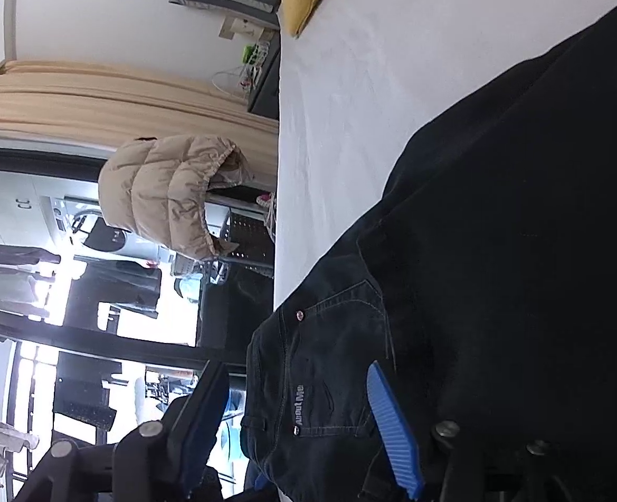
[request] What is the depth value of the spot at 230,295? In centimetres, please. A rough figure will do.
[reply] About 165 centimetres from the camera.
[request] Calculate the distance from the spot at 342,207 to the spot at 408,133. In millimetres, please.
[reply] It comes to 112 millimetres.
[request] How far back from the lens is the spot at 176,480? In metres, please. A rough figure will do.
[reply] Close to 0.06 metres.
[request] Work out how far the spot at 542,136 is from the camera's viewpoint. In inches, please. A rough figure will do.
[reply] Close to 4 inches.
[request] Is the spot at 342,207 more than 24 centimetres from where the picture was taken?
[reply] Yes.
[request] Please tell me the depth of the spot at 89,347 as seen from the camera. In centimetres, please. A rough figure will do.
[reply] The depth is 100 centimetres.
